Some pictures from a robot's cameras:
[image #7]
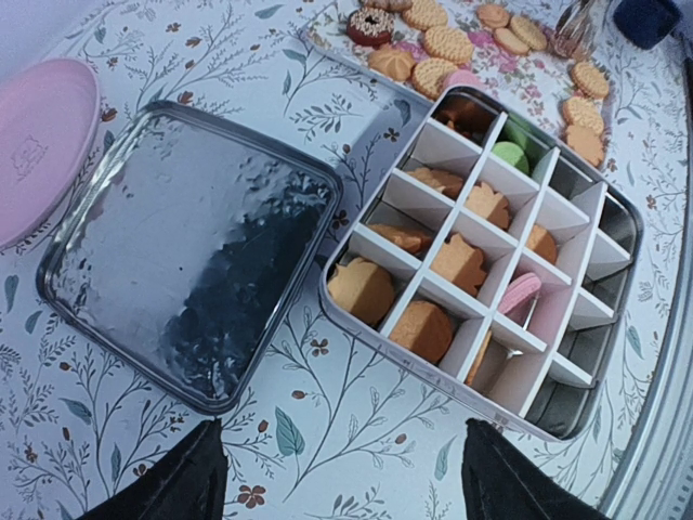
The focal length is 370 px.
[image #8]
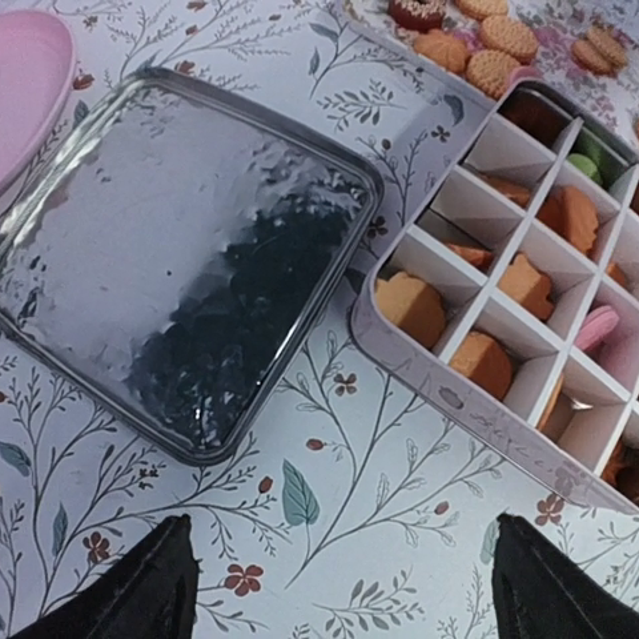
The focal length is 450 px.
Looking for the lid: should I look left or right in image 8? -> left
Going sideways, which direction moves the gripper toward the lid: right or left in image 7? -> left
